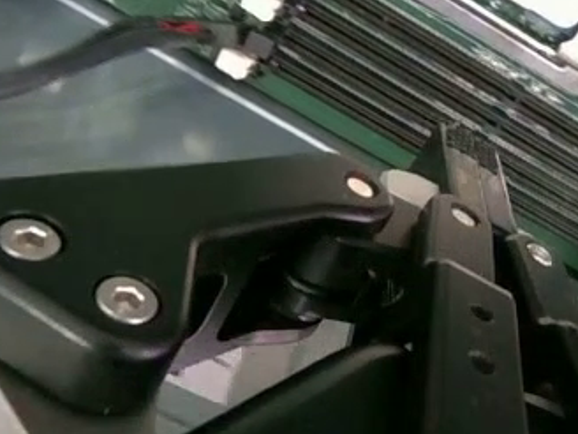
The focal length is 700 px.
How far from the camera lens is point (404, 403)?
7.9 cm

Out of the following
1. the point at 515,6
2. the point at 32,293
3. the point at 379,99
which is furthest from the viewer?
the point at 379,99

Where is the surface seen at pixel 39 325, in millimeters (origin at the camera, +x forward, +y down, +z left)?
(71, 10, 24)

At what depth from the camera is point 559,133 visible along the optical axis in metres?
0.207

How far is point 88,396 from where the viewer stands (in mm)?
73

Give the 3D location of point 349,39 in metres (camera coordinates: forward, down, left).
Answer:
(0.210, -0.053, -0.019)

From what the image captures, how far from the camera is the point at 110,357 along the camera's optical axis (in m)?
0.071

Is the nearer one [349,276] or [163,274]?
[163,274]

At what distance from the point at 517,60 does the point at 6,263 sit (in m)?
0.167

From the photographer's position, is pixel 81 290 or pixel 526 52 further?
pixel 526 52

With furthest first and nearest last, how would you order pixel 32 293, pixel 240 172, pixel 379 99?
pixel 379 99
pixel 240 172
pixel 32 293

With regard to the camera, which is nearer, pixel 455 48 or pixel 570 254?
pixel 455 48

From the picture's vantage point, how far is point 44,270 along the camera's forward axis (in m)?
0.075

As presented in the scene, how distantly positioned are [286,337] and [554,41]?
13.1 centimetres

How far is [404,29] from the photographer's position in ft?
0.670

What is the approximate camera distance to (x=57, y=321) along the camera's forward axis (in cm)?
7.1

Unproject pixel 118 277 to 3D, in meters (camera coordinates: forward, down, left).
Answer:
(0.079, 0.007, 0.018)

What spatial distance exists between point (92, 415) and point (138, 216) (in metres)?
0.024

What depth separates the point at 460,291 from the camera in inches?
3.69

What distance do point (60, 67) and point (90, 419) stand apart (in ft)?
0.364

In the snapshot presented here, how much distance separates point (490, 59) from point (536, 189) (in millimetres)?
47

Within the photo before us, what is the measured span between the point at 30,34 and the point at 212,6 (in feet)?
0.171

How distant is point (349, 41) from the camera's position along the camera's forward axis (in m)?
0.210
